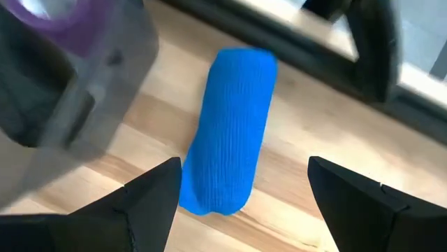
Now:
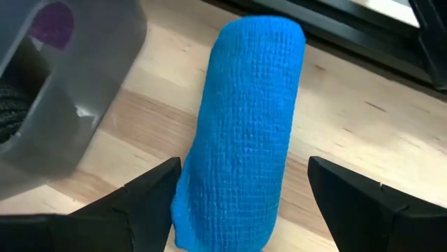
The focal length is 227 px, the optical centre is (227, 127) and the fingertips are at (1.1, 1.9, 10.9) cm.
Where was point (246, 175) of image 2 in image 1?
[231, 160]
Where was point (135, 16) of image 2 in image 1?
[150, 35]
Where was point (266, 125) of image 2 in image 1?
[247, 128]
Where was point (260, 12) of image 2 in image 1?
[246, 39]
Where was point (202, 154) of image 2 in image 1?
[202, 145]
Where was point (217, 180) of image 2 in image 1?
[211, 163]
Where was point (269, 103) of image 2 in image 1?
[250, 114]
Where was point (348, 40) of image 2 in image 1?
[309, 67]
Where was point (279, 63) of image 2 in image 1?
[258, 86]
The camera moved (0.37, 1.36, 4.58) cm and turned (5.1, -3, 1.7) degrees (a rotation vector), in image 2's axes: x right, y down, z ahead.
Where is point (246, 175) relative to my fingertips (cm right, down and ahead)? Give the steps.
Same point in image 1: (231, 160)
Lens distortion: small
Without the rotation = (231, 160) rotated by (-5.1, 3, -1.7) degrees = (244, 181)
Shift in y = 181 − 175 = 6 px, too small to triangulate
Depth ≈ 9.0 cm
Right of the camera = (x − centre x) × depth ÷ focal length = (246 − 227) × 9.0 ÷ 227 = 0.8 cm
Down from the camera = (y − centre y) × depth ÷ focal length = (175 − 127) × 9.0 ÷ 227 = 1.9 cm
Offset = (right, down, depth) − fingertips = (0.8, 1.9, 9.0) − (1.1, 1.9, 10.9) = (-0.3, 0.0, -1.9) cm
Between the fingers? yes
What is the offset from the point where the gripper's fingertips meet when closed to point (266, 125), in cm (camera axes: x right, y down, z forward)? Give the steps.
Same point in image 1: (247, 128)
Lens distortion: small
Without the rotation = (247, 128) rotated by (-5.1, 3, -1.7) degrees = (259, 148)
Shift in y = 148 − 125 = 23 px
Pixels from centre = 148 − 127 = 21 px
Depth = (focal length × move down − pixels from centre × move ahead) ÷ shift = (227 × 1.36 − 21 × 4.58) ÷ 23 = (308.72 − 96.18) ÷ 23 = 212.54 ÷ 23 = 9.2 cm
Right of the camera = (x − centre x) × depth ÷ focal length = (266 − 227) × 9.2 ÷ 227 = 1.6 cm
Down from the camera = (y − centre y) × depth ÷ focal length = (125 − 127) × 9.2 ÷ 227 = -0.1 cm
Offset = (right, down, depth) − fingertips = (1.6, -0.1, 9.2) − (1.1, 1.9, 10.9) = (0.5, -2.0, -1.7) cm
Between the fingers? no
